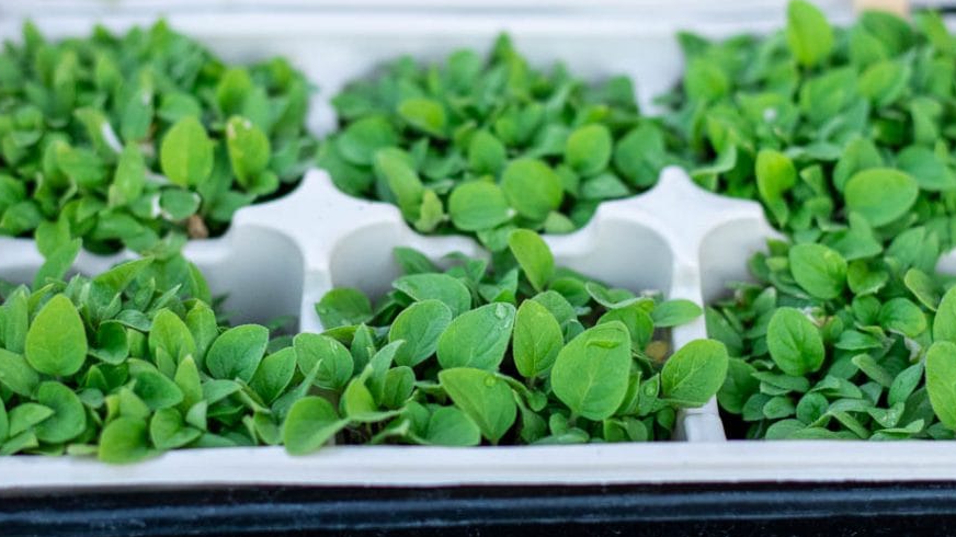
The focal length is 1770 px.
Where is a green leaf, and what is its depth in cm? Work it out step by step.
Location: (593, 370)
Edge pixels: (578, 414), (612, 322)
Span in the image = sqrt((612 - 578)**2 + (414 - 322)**2) = 98 px
Actual span ~ 1.5 cm
Depth = focal length * actual span / span in the image = 1770 * 1.5 / 98 = 27.1 cm
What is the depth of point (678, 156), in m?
0.335
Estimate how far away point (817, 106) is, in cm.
33.2
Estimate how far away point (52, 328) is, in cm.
27.0
